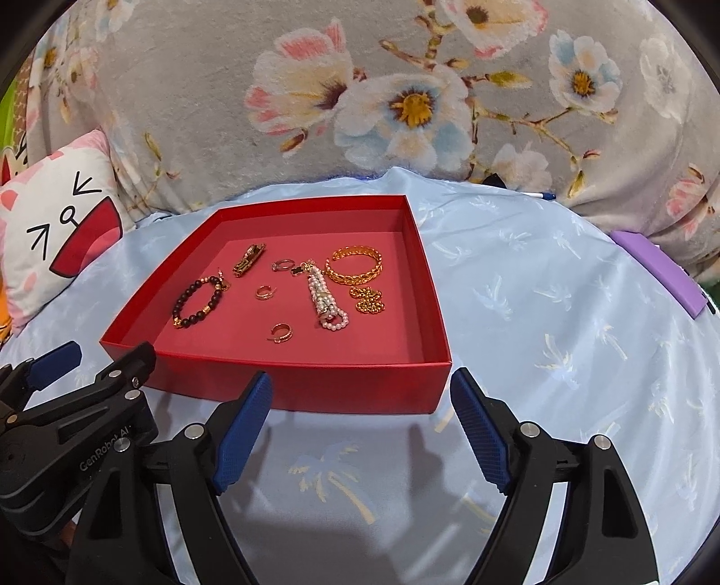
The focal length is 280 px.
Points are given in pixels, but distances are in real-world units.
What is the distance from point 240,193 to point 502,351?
0.497 m

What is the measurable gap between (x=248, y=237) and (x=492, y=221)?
12.52 inches

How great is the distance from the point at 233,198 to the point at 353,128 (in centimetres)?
25.5

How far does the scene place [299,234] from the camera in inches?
13.33

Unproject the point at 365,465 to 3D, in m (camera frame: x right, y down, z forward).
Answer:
(0.002, 0.088, 0.132)

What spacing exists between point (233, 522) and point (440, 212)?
0.370 metres

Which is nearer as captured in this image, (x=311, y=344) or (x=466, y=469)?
(x=466, y=469)

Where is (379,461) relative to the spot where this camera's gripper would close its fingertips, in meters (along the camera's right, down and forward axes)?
(0.009, 0.050, 0.004)

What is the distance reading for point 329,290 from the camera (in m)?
0.254

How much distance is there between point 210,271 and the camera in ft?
0.955

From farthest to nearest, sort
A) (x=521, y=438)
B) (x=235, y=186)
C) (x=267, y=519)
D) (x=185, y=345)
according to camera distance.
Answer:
(x=235, y=186) > (x=185, y=345) > (x=267, y=519) > (x=521, y=438)

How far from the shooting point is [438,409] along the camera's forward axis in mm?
157

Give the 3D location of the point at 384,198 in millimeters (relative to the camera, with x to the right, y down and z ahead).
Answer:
(26, -120, 307)

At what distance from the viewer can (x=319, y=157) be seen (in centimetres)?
41.9

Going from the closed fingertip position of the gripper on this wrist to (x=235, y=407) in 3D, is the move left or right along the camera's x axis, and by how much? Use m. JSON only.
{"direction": "left", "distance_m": 0.044}

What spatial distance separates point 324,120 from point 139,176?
0.417m

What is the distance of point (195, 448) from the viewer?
0.061m

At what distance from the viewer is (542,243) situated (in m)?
0.291

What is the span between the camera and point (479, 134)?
1.200 feet

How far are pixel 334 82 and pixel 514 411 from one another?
17.74 inches

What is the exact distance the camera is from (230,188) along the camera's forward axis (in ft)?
1.490

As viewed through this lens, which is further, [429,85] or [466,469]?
[429,85]

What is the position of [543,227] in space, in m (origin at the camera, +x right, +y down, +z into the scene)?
(0.247, -0.102, 0.310)

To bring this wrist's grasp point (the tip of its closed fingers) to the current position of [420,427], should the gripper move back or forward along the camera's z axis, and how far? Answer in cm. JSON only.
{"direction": "forward", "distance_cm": 1.9}

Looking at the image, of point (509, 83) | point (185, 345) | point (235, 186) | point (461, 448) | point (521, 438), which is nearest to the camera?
point (521, 438)

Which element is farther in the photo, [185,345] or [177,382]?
[185,345]

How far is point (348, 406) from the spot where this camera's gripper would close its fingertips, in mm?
31
